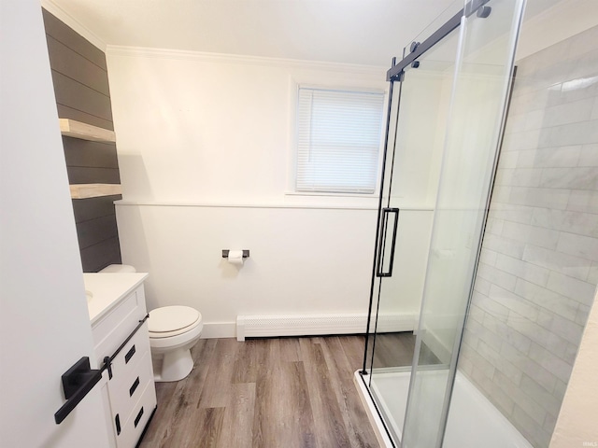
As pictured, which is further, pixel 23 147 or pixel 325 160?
pixel 325 160

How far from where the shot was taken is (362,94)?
7.03ft

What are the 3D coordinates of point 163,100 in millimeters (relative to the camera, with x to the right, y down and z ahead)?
(-1050, -963, 1953)

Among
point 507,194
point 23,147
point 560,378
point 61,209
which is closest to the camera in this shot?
point 23,147

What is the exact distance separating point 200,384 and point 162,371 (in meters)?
0.30

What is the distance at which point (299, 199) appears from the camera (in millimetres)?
2229

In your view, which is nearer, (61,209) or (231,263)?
(61,209)

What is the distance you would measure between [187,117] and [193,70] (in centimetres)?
35

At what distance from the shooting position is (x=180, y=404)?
64.8 inches

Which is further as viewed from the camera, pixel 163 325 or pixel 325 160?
pixel 325 160

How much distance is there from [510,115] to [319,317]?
6.82 feet

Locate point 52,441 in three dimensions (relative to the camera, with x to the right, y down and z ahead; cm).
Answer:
(-58, 51, 59)

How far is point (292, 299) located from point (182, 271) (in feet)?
3.33

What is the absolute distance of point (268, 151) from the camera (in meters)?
2.11

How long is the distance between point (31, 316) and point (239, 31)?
5.95ft

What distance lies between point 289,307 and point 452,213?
1.68 m

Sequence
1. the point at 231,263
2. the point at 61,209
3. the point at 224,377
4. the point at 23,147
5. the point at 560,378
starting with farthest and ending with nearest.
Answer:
the point at 231,263
the point at 224,377
the point at 560,378
the point at 61,209
the point at 23,147

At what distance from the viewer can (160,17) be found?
1496 millimetres

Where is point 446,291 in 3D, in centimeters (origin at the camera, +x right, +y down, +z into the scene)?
(69, 32, 117)

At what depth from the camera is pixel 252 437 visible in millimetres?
1460

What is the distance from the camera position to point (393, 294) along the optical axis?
1873 millimetres

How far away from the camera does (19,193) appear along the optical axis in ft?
1.64

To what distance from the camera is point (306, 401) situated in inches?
66.9
